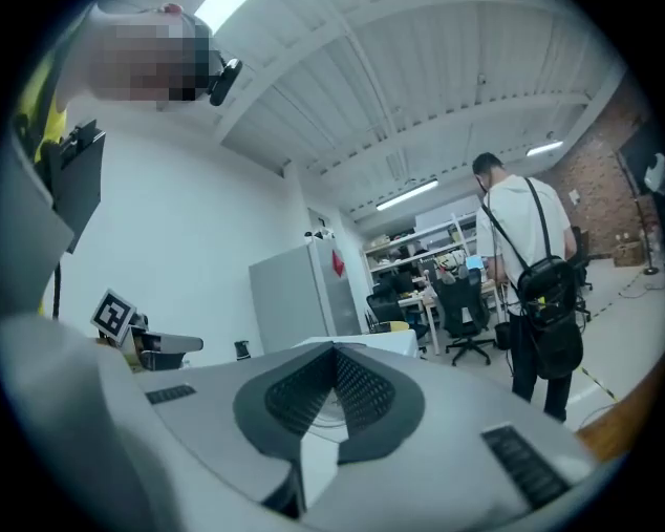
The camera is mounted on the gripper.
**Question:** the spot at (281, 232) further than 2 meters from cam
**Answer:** no

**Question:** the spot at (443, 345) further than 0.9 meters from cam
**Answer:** yes

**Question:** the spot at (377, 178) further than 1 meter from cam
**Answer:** yes

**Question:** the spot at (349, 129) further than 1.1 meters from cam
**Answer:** yes

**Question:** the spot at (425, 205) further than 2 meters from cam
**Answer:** yes

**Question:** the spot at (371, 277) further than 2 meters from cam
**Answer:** yes

